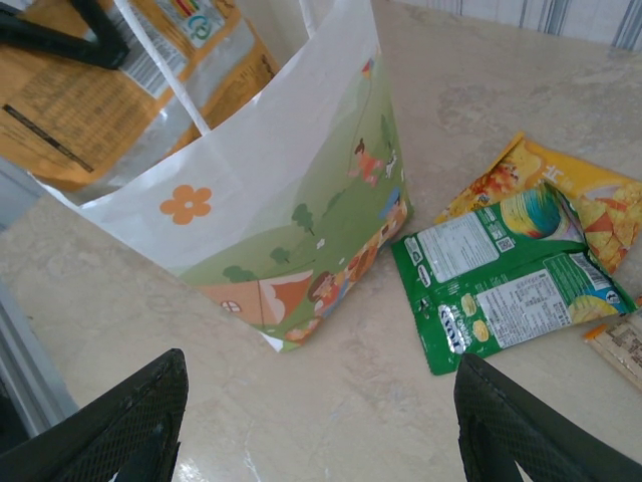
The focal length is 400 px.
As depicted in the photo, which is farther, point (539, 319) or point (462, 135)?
point (462, 135)

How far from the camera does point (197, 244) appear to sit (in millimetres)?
220

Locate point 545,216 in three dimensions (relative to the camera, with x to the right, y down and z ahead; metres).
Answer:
(0.200, -0.020, 0.347)

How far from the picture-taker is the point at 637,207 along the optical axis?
0.343m

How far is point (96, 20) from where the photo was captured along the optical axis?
0.192 meters

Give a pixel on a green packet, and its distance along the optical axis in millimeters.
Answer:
(502,286), 333 millimeters

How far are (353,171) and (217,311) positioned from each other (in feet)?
0.831

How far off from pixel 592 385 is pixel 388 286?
183mm

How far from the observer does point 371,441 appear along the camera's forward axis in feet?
1.093

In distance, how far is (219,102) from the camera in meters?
0.241

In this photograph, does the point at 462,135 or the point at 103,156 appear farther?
the point at 462,135

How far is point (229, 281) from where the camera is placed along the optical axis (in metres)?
0.259

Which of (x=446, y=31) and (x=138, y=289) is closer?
(x=138, y=289)

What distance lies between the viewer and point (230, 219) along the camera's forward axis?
8.49 inches

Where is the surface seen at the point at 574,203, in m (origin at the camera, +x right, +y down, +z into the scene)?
(0.236, -0.032, 0.362)

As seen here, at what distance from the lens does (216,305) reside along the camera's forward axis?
0.443 meters

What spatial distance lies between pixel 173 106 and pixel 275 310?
6.50 inches

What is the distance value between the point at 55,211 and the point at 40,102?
501 mm
